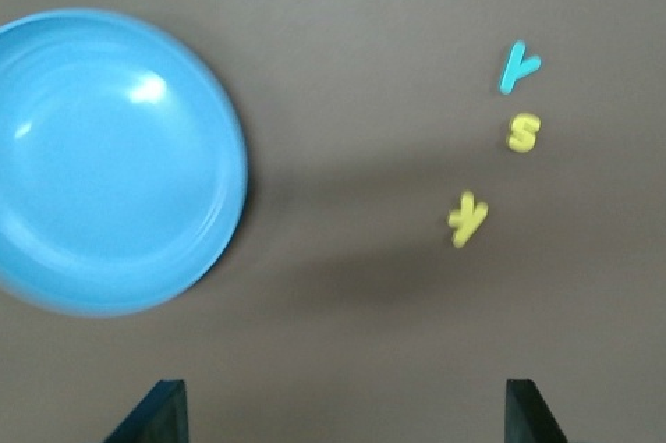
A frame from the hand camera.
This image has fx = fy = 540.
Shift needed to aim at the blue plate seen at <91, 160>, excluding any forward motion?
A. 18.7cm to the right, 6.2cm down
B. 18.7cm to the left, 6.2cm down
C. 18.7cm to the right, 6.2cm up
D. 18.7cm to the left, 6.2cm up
D.
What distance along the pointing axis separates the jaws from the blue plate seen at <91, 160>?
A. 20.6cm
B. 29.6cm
A.
